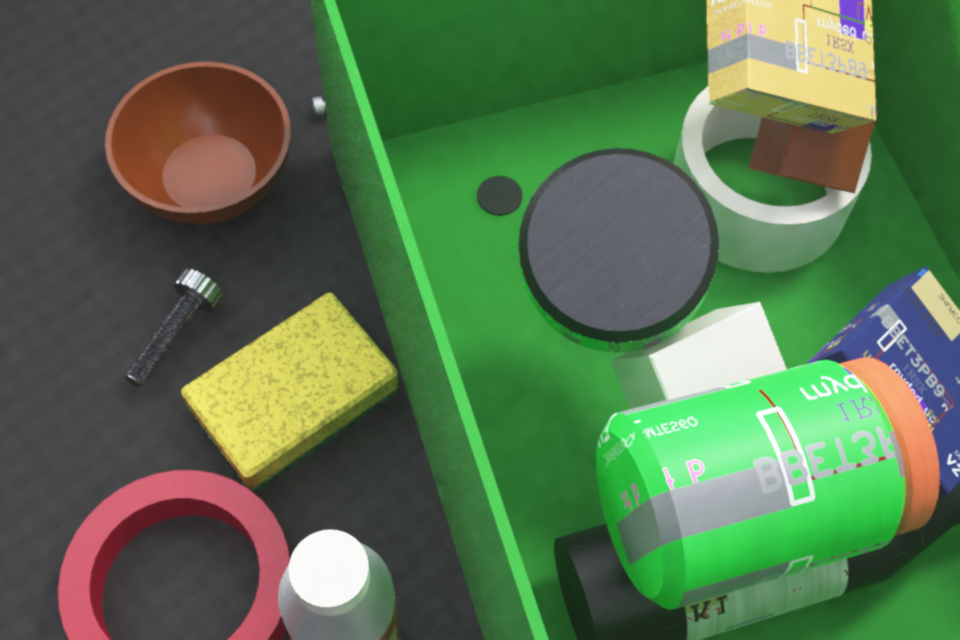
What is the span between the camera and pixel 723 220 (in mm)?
666

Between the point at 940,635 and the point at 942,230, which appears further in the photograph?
the point at 942,230

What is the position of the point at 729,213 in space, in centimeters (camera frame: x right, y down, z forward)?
(12.4, -5.3, 65.8)

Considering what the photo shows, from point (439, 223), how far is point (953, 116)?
10.53 inches

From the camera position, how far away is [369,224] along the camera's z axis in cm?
62.8

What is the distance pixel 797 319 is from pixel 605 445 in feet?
0.67

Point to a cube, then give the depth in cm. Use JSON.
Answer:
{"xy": [812, 153], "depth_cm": 63.7}

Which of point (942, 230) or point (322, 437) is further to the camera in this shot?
point (942, 230)

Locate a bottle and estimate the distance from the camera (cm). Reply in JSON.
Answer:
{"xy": [337, 591], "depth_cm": 49.9}

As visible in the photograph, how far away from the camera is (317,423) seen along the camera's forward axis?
24.81 inches

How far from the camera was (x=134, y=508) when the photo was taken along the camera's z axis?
0.61 metres

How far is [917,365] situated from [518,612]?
0.23 m

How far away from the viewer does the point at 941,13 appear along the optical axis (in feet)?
2.13

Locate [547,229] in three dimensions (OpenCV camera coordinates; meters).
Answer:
(0.029, -0.038, 0.562)

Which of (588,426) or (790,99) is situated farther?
(588,426)

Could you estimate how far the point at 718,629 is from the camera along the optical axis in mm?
574

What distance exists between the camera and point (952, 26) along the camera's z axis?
0.64 metres

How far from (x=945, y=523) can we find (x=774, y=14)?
0.786ft

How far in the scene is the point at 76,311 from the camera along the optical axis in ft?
2.24
